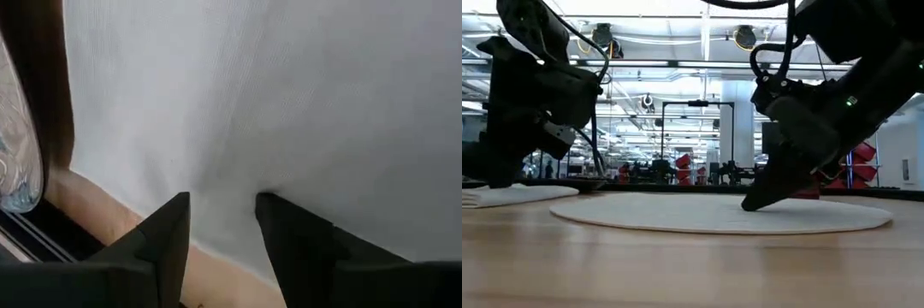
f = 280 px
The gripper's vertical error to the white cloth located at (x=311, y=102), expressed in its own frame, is 43 mm up.
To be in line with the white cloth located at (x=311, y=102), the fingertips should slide 21 mm to the right.
